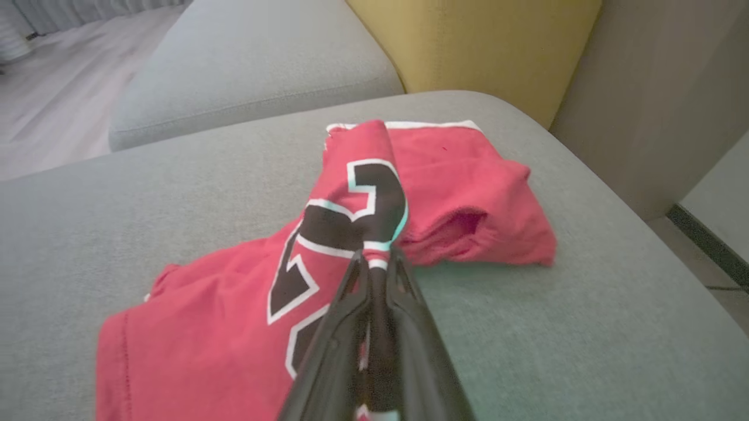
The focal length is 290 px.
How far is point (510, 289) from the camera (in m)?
0.199
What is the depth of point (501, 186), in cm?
18.4
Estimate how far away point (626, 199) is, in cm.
56.9
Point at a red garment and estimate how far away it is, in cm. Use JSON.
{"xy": [201, 349], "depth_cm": 15.2}
